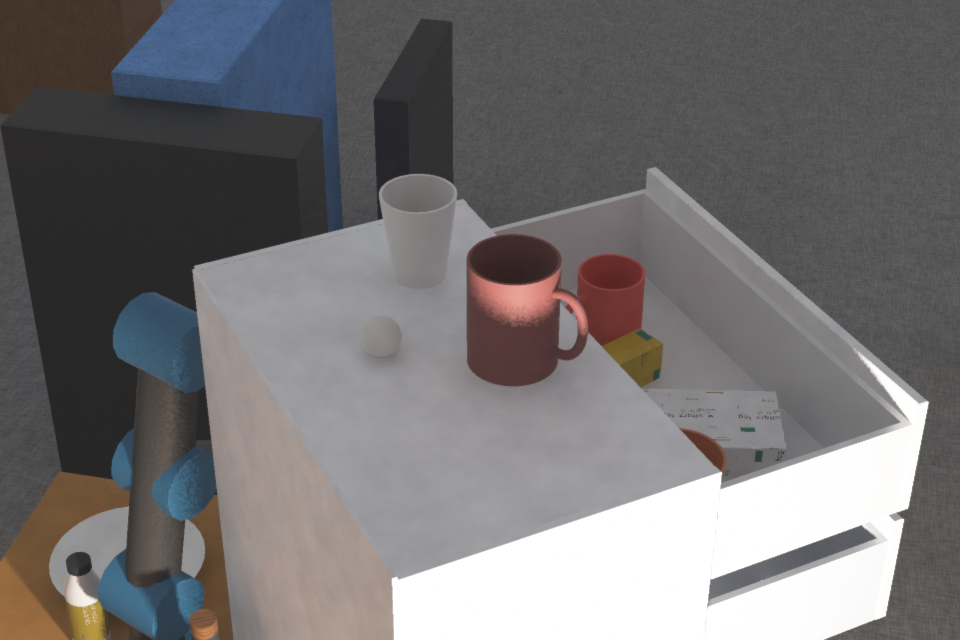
Q: The bottle at (84,600) is how far from the camera (centimetres)?
A: about 209 cm
Q: distance from the bottle at (84,600) to the point at (209,558) (centimetres)?
A: about 23 cm
Q: What's the camera depth reading for the cup at (418,227) (centimetres)?
A: about 169 cm
Q: Is the point at (209,558) set back farther from the camera than the point at (423,564)? Return a boolean.
A: true
